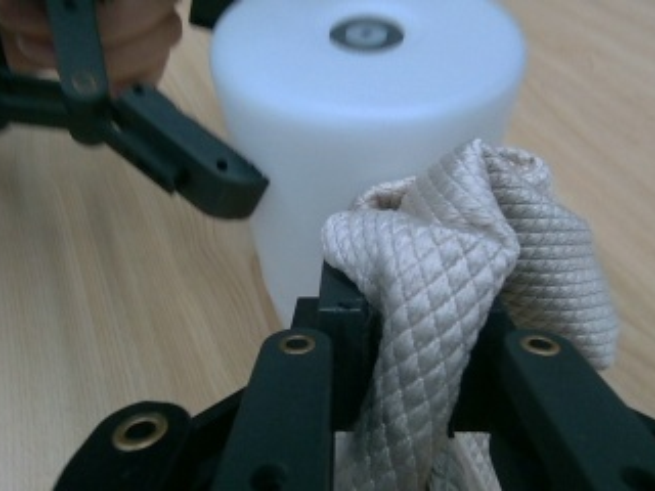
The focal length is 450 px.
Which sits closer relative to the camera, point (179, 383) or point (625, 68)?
point (179, 383)

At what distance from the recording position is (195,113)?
29.7 cm

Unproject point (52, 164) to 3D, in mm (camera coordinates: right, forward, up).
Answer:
(-163, 273, 48)

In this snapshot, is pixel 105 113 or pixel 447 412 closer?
pixel 447 412

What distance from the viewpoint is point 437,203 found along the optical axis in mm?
81

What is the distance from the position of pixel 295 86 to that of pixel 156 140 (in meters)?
0.037

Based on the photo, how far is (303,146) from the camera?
0.325 feet

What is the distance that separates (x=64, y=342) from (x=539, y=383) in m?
0.202

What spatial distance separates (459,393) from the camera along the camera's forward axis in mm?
77

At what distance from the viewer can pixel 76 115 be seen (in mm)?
106

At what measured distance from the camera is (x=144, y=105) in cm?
11.0

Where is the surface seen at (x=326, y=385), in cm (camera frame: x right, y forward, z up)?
(0.0, 6.1, -1.9)

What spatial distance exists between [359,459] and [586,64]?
1.137 ft

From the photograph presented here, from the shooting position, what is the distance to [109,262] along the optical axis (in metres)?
0.225

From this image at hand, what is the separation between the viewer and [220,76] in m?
0.106

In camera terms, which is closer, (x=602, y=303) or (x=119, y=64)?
(x=602, y=303)

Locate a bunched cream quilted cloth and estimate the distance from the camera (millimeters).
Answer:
[455,266], 71 millimeters

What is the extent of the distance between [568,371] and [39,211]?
0.270 m
